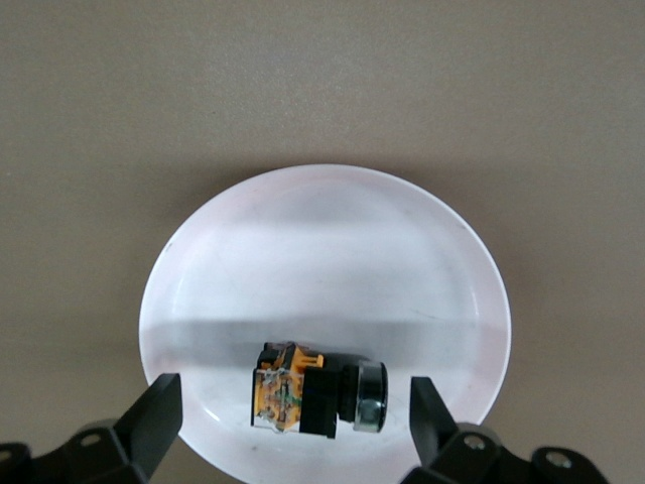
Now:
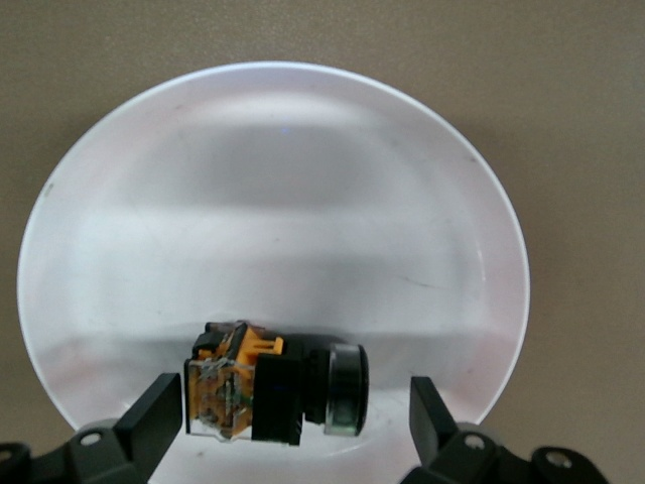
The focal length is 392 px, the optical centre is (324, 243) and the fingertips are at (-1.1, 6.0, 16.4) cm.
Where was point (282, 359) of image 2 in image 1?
[323, 371]
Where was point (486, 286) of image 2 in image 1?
[479, 319]
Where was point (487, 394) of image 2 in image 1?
[483, 405]
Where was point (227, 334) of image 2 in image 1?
[280, 351]
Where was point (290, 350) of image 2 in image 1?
[329, 364]
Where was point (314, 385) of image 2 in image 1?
[347, 392]
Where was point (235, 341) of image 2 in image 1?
[287, 356]
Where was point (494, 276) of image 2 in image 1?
[484, 312]
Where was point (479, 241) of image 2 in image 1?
[472, 285]
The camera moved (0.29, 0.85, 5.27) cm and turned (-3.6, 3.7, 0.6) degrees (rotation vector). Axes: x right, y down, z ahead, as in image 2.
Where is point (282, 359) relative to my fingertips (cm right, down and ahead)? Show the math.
Match in image 1: (323, 371)
Lens distortion: small
With the camera's turn undone = (323, 371) rotated by (3.6, -3.7, -0.6) degrees = (299, 345)
Disparity in x = 299 - 282 = 17 px
Pixels from centre = 299 - 324 = -25 px
Depth = (focal length * move right - pixels from centre * move ahead) / disparity = (392 * 0.29 - (-25) * 5.27) / 17 = (113.68 - (-131.75)) / 17 = 245.43 / 17 = 14.4 cm
Right of the camera = (x - centre x) * depth / focal length = (282 - 324) * 14.4 / 392 = -1.5 cm
Down from the camera = (y - centre y) * depth / focal length = (359 - 243) * 14.4 / 392 = 4.3 cm
Offset = (right, down, depth) - fingertips = (-1.5, 4.3, 14.4) - (-1.1, 6.0, 16.4) = (-0.4, -1.7, -2.0) cm
Would the fingertips close on that exact spot? no
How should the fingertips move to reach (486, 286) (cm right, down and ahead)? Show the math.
Match in image 1: (479, 319)
Lens distortion: small
With the camera's turn undone = (479, 319) rotated by (3.6, -3.7, -0.6) degrees = (450, 291)
Disparity in x = 450 - 486 = -36 px
Pixels from centre = 450 - 324 = 126 px
Depth = (focal length * move right - pixels from centre * move ahead) / disparity = (392 * 0.29 - 126 * 5.27) / (-36) = (113.68 - 664.02) / (-36) = -550.34 / (-36) = 15.3 cm
Right of the camera = (x - centre x) * depth / focal length = (486 - 324) * 15.3 / 392 = 6.3 cm
Down from the camera = (y - centre y) * depth / focal length = (286 - 243) * 15.3 / 392 = 1.7 cm
Offset = (right, down, depth) - fingertips = (6.3, 1.7, 15.3) - (-1.1, 6.0, 16.4) = (7.4, -4.3, -1.1) cm
Would the fingertips close on that exact spot? no
